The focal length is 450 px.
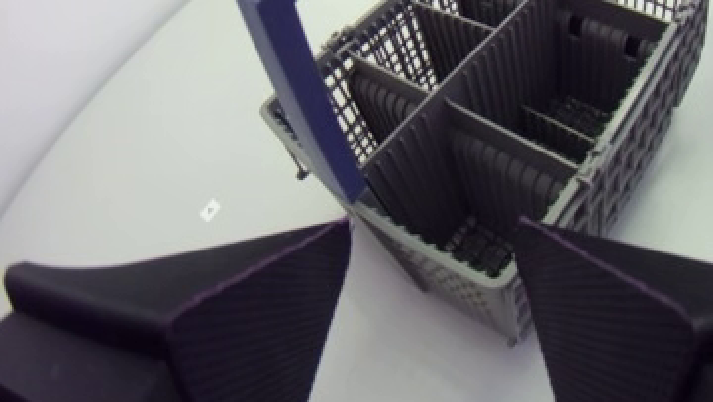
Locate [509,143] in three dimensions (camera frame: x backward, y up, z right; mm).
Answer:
(-185, 24, 66)

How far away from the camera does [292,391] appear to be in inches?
3.04

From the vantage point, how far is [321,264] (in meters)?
0.10

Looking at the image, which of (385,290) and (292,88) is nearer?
(292,88)

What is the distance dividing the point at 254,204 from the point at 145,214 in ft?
0.43

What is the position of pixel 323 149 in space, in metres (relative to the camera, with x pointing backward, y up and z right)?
(-0.155, 0.018, -0.011)

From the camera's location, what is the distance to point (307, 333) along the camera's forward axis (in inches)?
3.39

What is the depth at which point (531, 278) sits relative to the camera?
0.316 ft

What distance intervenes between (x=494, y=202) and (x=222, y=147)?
0.887ft

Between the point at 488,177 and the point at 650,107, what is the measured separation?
0.09 metres

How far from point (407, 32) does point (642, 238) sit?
0.631 feet

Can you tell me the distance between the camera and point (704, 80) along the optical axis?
0.833 feet

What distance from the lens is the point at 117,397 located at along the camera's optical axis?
3.7cm

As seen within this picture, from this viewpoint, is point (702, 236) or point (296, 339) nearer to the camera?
point (296, 339)

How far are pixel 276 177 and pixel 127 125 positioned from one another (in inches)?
10.27

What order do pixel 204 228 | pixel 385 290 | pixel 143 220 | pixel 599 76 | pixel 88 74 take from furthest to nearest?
pixel 88 74
pixel 143 220
pixel 204 228
pixel 385 290
pixel 599 76

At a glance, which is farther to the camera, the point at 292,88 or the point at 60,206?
the point at 60,206

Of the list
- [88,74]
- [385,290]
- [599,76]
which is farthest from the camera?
[88,74]

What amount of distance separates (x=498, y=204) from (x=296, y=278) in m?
0.17

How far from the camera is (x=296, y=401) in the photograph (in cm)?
8.0

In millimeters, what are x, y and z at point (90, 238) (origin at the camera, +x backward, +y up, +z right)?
(-416, -52, -283)

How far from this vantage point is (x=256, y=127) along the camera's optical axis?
0.40 meters

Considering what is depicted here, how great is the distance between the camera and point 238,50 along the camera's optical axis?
48.3cm
